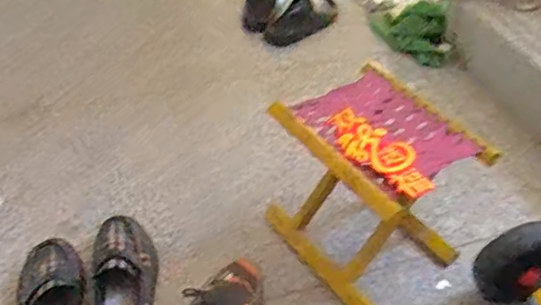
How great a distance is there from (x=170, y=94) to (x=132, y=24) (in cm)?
32.2

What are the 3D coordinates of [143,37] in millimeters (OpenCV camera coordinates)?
(-327, -296, 1488)

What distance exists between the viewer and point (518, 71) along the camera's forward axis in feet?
4.282

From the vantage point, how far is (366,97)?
3.037 feet

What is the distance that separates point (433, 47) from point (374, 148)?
0.724m

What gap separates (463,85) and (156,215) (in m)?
0.791

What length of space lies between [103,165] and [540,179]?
2.862 feet

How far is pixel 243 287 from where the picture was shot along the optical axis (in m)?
0.902

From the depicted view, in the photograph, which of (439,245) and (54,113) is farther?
(54,113)

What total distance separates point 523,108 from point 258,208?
2.139 ft

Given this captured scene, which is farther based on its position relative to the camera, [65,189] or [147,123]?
[147,123]

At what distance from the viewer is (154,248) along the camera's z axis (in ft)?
3.330

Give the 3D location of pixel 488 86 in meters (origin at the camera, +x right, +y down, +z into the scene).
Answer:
(0.511, -0.155, 1.350)

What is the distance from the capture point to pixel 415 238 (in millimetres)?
1045

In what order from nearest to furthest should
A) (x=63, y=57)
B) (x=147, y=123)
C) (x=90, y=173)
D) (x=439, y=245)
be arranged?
1. (x=439, y=245)
2. (x=90, y=173)
3. (x=147, y=123)
4. (x=63, y=57)

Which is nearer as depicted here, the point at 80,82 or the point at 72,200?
the point at 72,200

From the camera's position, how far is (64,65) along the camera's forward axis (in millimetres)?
1371

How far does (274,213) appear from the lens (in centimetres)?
106.8

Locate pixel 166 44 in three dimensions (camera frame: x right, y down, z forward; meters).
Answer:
(-0.268, -0.276, 1.481)

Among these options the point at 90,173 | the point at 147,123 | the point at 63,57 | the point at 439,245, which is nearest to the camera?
the point at 439,245

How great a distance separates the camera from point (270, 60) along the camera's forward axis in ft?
4.718

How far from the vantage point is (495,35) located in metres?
1.360

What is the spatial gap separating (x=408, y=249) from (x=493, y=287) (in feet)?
0.535
